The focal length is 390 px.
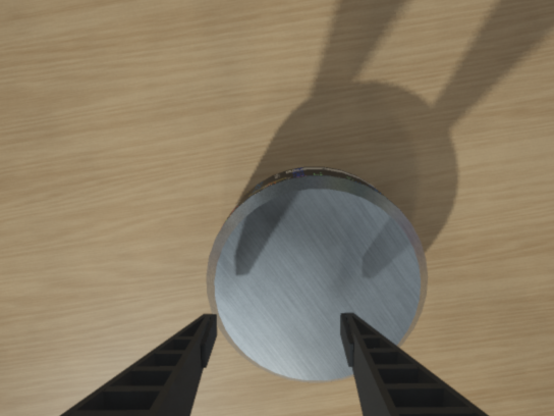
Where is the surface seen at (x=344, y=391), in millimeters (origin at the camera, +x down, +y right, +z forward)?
(91, 34, 195)

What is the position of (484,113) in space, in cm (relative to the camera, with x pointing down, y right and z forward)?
(-4.0, 8.8, 16.1)

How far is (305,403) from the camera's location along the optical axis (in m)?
0.197

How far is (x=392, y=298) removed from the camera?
0.145 meters

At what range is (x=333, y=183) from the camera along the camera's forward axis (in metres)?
0.138

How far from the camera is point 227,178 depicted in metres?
0.172

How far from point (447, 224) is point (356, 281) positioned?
5.9 centimetres

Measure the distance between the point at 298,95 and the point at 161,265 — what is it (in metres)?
0.100

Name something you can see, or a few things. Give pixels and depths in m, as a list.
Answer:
- can (314, 271): 0.144 m

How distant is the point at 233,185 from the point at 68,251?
84mm

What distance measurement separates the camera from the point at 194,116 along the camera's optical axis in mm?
167

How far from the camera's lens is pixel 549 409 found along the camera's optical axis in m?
0.193

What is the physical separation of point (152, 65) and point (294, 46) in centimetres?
6.0

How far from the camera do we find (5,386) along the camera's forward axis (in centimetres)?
20.2

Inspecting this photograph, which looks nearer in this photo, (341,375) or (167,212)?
(341,375)

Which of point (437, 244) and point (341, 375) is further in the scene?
point (437, 244)

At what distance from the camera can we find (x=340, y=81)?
16.1cm
